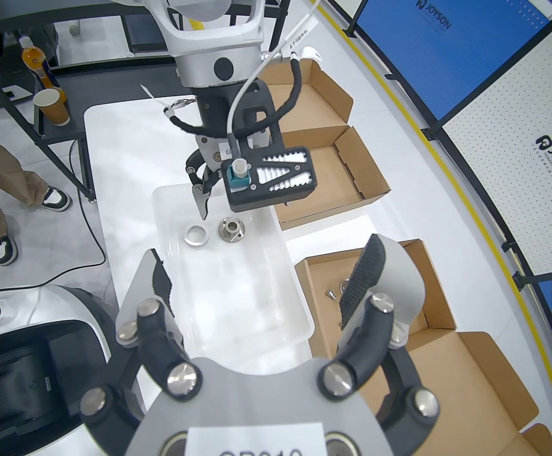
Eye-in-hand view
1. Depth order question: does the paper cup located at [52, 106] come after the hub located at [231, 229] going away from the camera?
yes
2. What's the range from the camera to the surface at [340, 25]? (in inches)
It's roughly 80.3 inches from the lens.
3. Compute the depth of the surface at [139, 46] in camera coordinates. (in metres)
Depth: 1.249 metres.
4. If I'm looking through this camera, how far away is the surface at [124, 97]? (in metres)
Somewhere near 0.867 metres.
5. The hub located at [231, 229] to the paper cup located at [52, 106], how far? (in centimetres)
It's about 68.8 centimetres.
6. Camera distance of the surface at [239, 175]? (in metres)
I'd estimate 0.136 metres.
